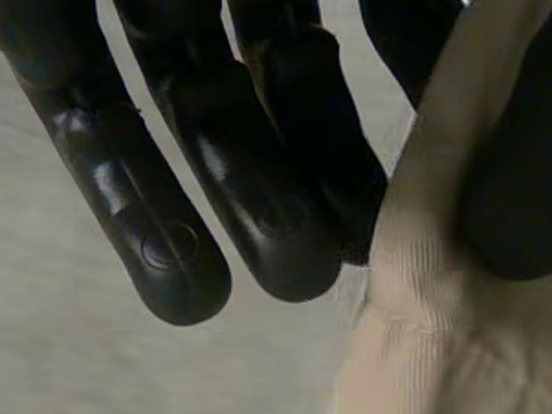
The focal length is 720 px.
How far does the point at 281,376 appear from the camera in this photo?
2.115ft

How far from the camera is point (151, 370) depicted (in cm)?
62.2

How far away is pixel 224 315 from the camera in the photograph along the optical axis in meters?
0.641

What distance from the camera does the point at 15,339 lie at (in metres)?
0.603

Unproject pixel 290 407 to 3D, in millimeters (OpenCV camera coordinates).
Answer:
(13, 183, 642)

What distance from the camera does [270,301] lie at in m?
0.651

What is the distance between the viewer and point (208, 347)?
0.635 m

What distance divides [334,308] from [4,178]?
0.298 meters

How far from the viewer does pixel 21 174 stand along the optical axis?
62.2cm

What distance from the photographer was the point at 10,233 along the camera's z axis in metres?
0.614

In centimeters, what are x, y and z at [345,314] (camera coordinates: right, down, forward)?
(6.5, 10.1, 66.7)

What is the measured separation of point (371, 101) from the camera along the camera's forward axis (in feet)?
2.286

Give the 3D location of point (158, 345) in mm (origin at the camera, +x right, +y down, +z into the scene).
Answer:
(-100, 120, 626)
